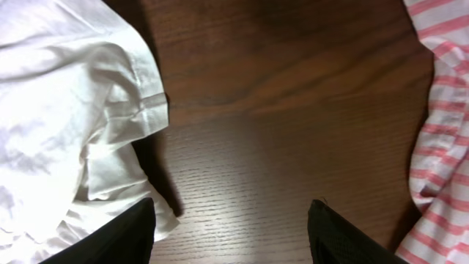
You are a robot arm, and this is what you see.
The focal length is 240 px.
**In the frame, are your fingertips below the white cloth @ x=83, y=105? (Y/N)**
Y

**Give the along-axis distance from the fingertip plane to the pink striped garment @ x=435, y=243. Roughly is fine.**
8 cm

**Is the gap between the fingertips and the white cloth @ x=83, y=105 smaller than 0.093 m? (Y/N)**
N

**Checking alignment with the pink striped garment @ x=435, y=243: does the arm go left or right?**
right

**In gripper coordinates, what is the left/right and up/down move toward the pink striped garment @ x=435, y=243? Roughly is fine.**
18 cm right; 11 cm down

